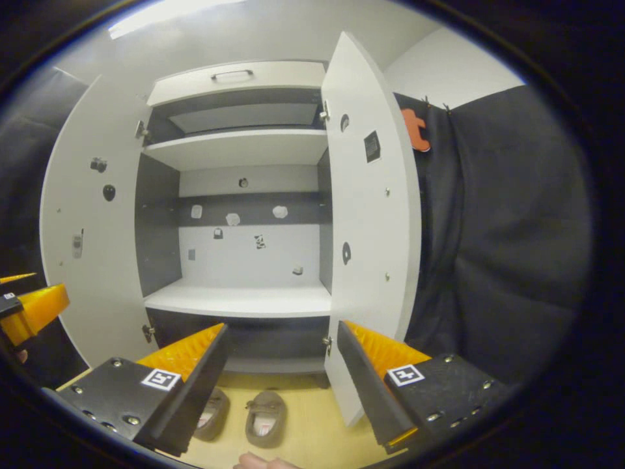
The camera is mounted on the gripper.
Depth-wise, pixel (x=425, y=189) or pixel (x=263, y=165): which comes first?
pixel (x=263, y=165)

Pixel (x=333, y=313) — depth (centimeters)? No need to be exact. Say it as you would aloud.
forty-one centimetres

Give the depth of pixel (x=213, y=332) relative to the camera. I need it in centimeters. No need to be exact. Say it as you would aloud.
twelve centimetres

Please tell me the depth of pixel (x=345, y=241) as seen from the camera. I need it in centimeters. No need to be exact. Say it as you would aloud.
thirty-six centimetres

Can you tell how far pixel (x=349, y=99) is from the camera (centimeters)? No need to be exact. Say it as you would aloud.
twenty-seven centimetres

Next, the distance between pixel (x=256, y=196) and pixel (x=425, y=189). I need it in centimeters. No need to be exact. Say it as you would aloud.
seventy-three centimetres

